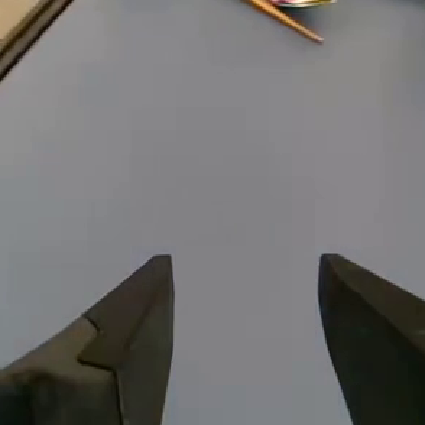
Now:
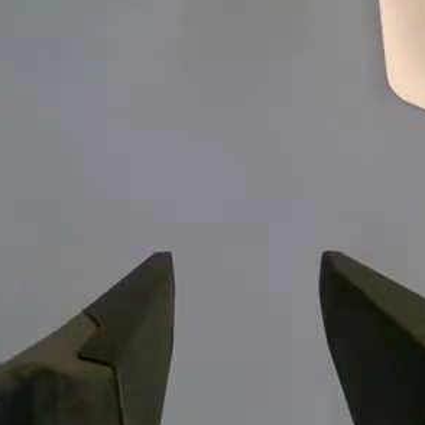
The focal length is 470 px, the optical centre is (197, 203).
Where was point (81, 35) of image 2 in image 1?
[322, 201]
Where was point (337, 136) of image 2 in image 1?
out of view
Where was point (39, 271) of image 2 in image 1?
out of view
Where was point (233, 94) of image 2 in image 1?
out of view
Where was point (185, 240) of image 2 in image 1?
out of view
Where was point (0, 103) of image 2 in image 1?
[259, 267]
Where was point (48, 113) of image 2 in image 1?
[299, 276]
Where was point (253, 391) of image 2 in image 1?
out of view
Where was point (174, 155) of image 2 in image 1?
hidden
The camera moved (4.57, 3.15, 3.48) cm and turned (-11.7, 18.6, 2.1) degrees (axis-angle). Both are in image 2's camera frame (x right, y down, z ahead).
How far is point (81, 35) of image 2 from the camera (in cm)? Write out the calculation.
Same point in image 1: (322, 201)
Lens distortion: small
With the camera's turn undone = (322, 201) rotated by (11.7, -18.6, -2.1) degrees = (165, 103)
Shift in x = 165 - 81 = 84 px
Pixels from centre = 165 - 197 = -32 px
Depth = (focal length * move right - pixels from centre * move ahead) / shift = (470 * 4.57 - (-32) * 3.48) / 84 = (2147.9 - (-111.36)) / 84 = 2259.26 / 84 = 26.9 cm
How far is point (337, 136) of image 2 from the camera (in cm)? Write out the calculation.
Same point in image 1: out of view, so can't triangulate
Depth by eye: about 31.4 cm
